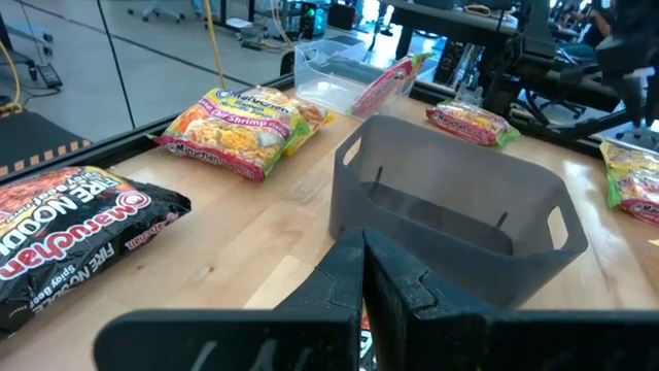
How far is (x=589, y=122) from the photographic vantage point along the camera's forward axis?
612 millimetres

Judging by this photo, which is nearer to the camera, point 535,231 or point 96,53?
point 535,231

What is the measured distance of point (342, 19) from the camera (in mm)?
4711

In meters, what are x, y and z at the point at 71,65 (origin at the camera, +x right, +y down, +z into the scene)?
(-2.029, -0.965, 2.571)

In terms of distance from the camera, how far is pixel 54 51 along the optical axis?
272.6 cm

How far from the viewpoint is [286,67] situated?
0.704m

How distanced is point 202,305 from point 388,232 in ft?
0.481

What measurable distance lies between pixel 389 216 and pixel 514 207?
0.569 feet

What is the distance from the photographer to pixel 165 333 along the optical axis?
0.035 meters

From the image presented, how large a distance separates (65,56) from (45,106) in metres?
0.989

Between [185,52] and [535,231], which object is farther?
[185,52]

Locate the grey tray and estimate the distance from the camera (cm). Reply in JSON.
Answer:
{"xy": [452, 206], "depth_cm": 38.1}

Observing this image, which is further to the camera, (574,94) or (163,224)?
(574,94)

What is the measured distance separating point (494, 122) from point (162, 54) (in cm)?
336.1

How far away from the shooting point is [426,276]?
0.071 meters

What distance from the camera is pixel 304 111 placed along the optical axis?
0.456 m

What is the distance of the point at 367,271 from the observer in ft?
0.293

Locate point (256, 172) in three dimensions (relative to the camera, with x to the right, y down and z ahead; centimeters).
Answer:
(-7.6, -1.7, 33.9)
